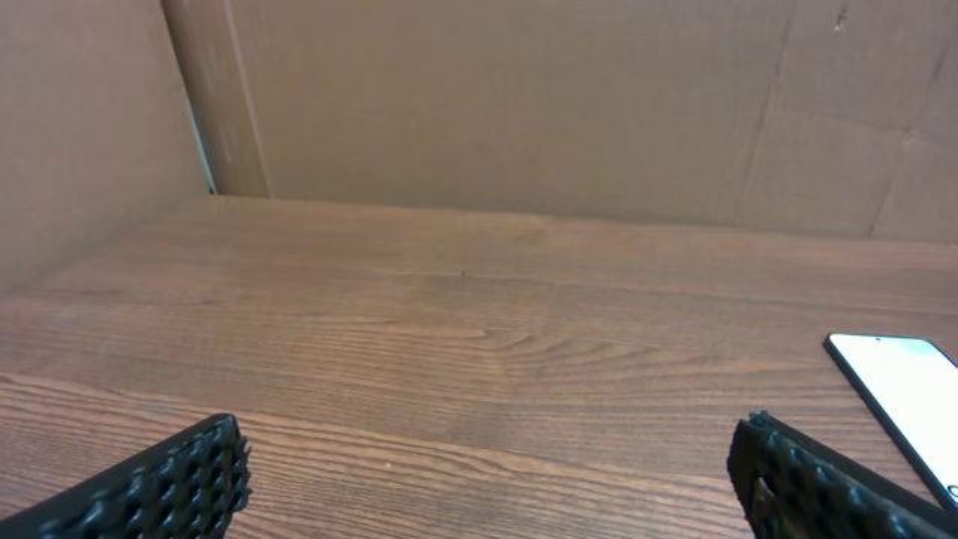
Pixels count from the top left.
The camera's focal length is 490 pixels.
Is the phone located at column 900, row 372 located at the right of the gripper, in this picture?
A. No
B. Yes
B. Yes
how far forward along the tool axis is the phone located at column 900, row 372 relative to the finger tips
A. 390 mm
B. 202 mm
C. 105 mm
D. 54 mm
B. 202 mm
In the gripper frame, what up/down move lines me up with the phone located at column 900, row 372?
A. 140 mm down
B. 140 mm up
A. 140 mm down
